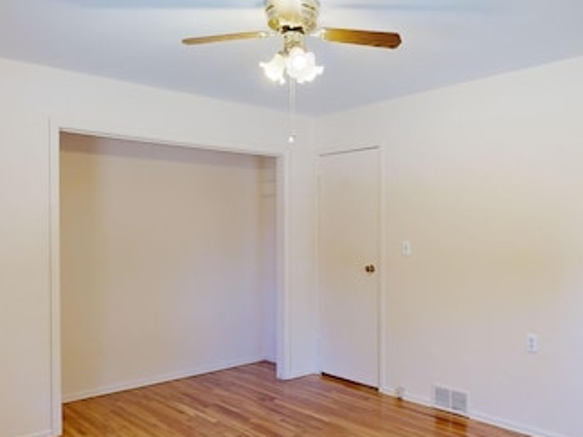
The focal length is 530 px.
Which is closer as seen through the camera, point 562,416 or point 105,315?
point 562,416

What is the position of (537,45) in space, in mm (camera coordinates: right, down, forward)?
(1385, -973, 2822)

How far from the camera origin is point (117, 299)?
4.63 m

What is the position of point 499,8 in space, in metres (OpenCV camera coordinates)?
(0.97, -0.98, 2.36)

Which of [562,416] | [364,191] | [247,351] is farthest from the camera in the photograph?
[247,351]

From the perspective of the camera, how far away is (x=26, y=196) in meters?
3.53

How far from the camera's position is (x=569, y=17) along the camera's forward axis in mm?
2418

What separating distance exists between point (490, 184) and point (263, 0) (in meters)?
1.93

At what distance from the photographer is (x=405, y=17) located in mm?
2517

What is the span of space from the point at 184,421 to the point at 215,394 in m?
0.60

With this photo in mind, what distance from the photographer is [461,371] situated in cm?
360

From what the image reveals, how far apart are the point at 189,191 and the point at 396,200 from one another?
77.9 inches

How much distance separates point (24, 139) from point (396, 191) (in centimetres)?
252

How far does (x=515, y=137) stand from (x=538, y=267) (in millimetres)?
862

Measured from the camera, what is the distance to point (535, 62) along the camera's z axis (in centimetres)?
310

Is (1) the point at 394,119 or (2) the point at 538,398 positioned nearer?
(2) the point at 538,398

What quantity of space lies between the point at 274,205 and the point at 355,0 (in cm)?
311

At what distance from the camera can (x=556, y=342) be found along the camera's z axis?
3041 mm

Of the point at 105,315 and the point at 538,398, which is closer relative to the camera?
the point at 538,398

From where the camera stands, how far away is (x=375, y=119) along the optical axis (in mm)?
4281

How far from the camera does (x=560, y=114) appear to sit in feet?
10.1

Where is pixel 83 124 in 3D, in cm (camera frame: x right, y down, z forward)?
(-133, -61, 373)

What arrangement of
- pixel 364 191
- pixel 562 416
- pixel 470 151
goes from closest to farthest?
pixel 562 416 < pixel 470 151 < pixel 364 191
